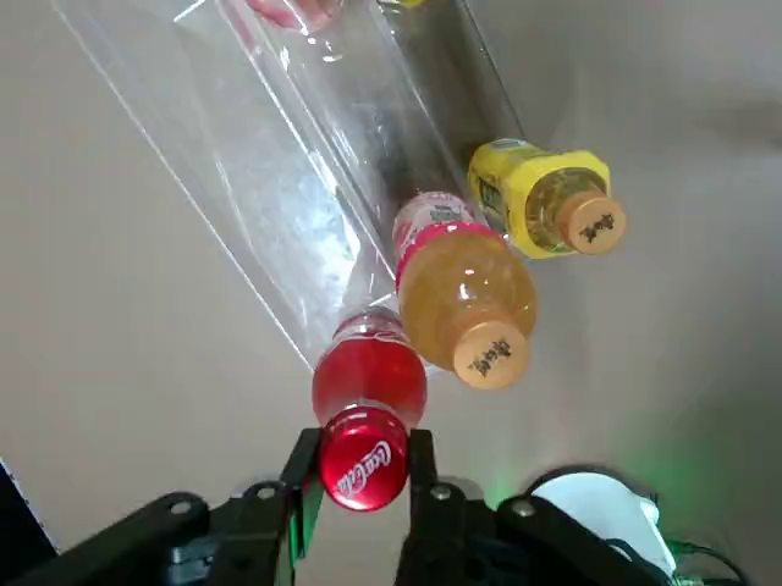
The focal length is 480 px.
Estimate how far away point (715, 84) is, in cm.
40.8
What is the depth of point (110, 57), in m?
0.407
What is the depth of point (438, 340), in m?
0.196
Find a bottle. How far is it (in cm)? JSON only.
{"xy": [468, 305], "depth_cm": 19.3}
